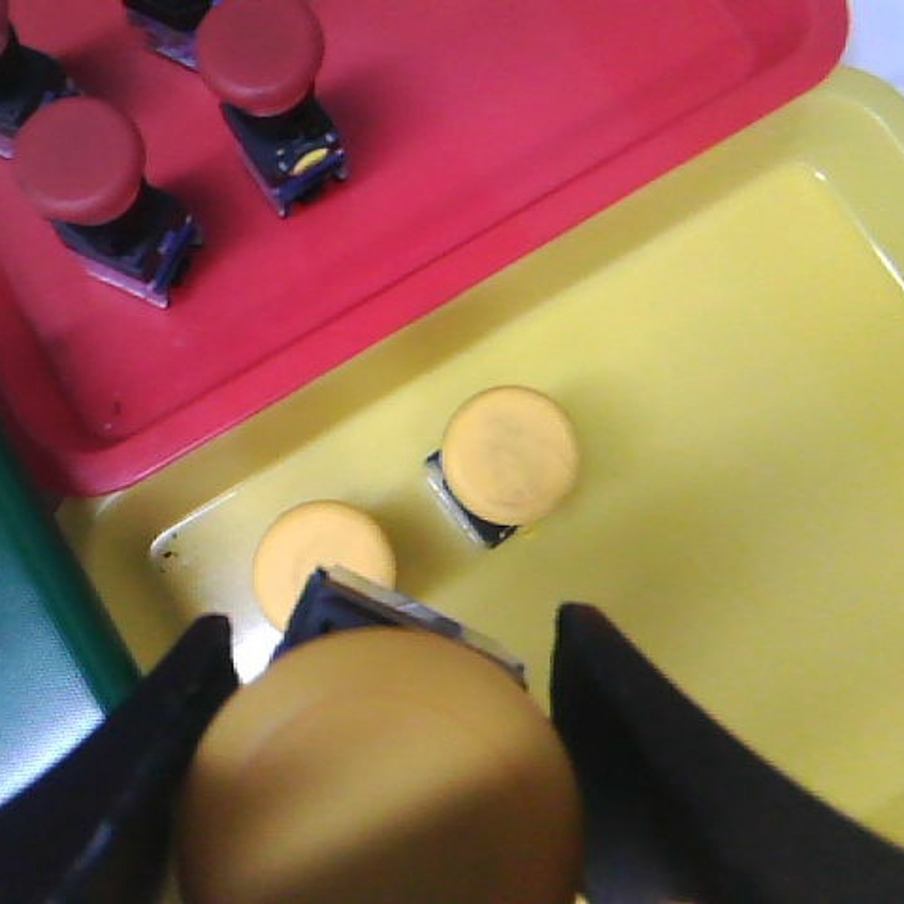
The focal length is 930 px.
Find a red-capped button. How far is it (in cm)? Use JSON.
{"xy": [257, 46], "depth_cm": 27.2}
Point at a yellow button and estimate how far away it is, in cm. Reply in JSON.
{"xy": [507, 451], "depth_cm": 25.1}
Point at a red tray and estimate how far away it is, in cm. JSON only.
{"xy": [500, 121], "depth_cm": 35.1}
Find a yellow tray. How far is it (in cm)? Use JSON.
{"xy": [763, 339], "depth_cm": 33.2}
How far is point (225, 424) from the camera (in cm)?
29.5
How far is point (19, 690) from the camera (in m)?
0.246
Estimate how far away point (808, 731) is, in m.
0.304
